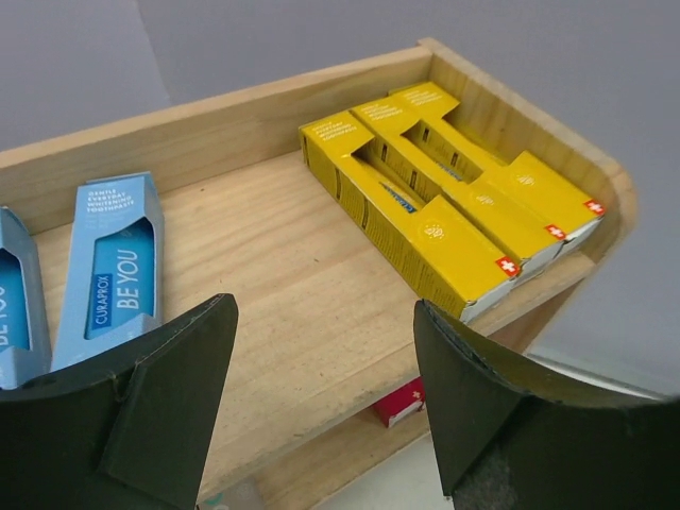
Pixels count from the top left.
L/R offset to the light blue carton at <112, 305> from the tips, in centimetres? Digits only. Use signs: + is left.

10.1

Distance of the yellow toothpaste carton at <570, 213> from the gripper fingertips, in centimetres? Digits only.

16.0

How deep is the light blue carton at <112, 305> relative to the fingertips, in the gripper's pointing direction, in centimetres? Digits only.

2.3

